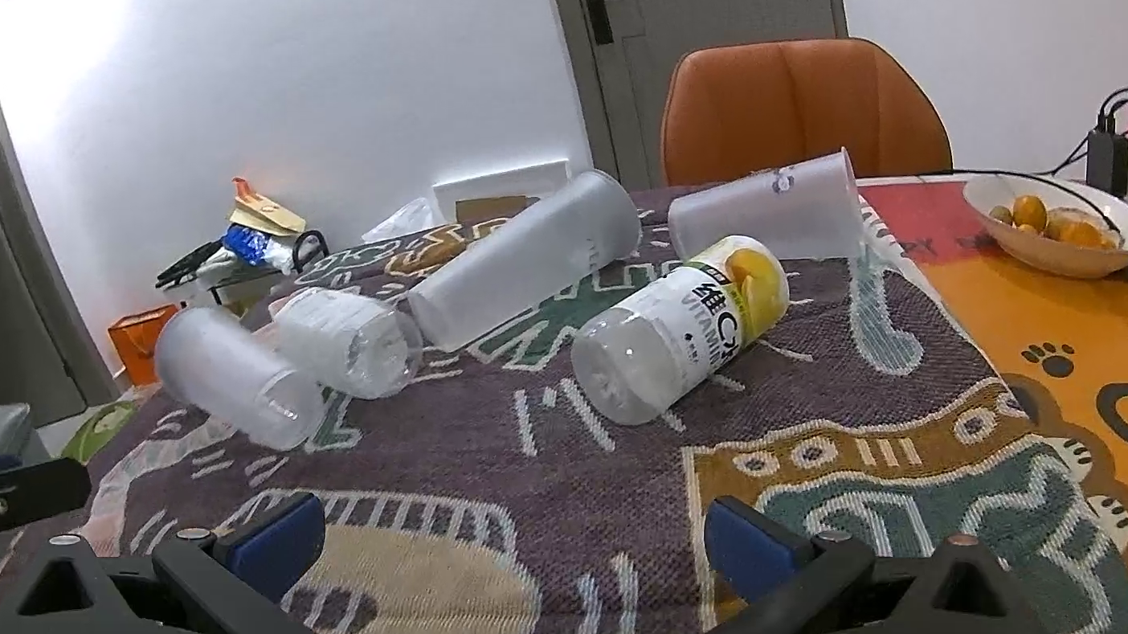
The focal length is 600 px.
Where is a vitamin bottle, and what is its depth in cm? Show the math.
Pixel: (682, 327)
Edges: (650, 282), (712, 373)
Span in the image = √((712 - 650)² + (373 - 282)²) = 110 px
True span ≈ 5.9 cm
Distance = focal length × true span / span in the image = 600 × 5.9 / 110 = 32.2 cm
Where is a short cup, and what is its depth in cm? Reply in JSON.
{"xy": [766, 213], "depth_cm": 41.2}
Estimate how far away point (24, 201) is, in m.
2.00
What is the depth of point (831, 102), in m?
0.78
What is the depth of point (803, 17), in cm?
145.7
